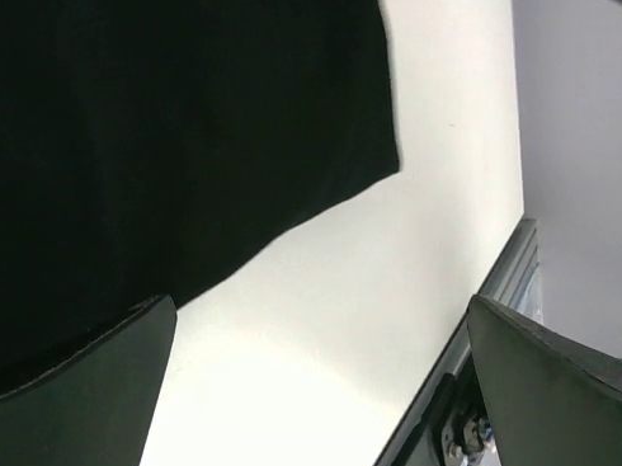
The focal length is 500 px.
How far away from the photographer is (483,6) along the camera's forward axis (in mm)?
484

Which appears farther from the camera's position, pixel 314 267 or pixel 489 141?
pixel 489 141

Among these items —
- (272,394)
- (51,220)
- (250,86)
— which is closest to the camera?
(51,220)

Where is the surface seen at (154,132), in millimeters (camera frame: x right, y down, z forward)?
(-55, -35, 176)

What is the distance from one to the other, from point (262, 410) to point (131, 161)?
0.464 feet

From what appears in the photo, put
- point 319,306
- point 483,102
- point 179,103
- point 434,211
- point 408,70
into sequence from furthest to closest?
1. point 483,102
2. point 434,211
3. point 408,70
4. point 319,306
5. point 179,103

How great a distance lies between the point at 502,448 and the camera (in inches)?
4.70

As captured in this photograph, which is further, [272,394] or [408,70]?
[408,70]

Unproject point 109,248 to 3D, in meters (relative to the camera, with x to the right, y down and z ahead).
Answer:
(-0.066, 0.005, 0.165)

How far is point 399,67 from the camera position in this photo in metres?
0.346

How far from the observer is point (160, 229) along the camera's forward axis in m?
0.180

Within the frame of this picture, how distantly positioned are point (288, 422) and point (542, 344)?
0.631ft

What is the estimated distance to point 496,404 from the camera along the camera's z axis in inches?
4.80

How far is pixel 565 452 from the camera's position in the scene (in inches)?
3.42

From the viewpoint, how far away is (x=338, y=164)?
0.862 ft

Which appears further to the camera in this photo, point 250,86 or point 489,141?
point 489,141

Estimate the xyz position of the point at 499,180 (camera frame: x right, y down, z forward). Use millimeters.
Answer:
(216, -59, 566)

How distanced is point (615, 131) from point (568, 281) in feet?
0.774

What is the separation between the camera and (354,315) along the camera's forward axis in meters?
0.316

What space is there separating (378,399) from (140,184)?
0.247 metres

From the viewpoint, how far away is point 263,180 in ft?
0.721

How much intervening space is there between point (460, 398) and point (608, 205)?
372mm

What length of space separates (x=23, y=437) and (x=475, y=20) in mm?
497
